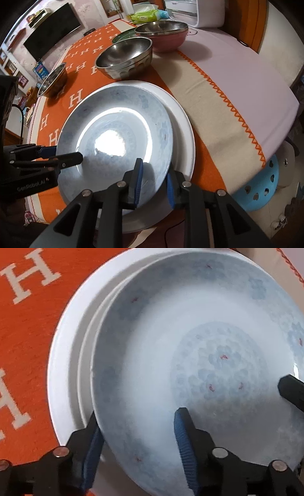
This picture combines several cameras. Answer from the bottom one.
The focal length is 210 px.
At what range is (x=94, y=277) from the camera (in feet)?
0.436

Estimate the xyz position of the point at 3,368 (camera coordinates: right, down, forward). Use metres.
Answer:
(-0.116, -0.001, 0.130)

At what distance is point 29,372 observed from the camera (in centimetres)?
13.4

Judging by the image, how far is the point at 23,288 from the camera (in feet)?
0.462

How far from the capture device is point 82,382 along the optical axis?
12.3 cm

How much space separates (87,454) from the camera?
0.079m

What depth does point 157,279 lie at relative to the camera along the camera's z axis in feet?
0.442

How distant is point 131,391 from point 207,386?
57mm

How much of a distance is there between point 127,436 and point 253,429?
3.93 inches

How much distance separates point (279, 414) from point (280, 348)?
56mm

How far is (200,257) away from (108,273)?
7.0 cm

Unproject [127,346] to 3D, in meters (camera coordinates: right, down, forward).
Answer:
(-0.016, -0.017, 0.132)

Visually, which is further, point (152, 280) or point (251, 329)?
point (251, 329)

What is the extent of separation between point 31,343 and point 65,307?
3.9 centimetres

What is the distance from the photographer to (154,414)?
0.133 metres

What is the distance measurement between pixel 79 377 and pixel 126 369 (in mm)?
31

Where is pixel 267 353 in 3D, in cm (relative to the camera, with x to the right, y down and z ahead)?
(9.9, -1.4, 15.6)

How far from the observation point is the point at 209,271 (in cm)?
14.4

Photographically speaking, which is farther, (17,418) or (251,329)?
(251,329)

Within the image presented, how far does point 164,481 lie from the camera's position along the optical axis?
0.369ft

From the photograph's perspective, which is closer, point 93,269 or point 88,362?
point 88,362
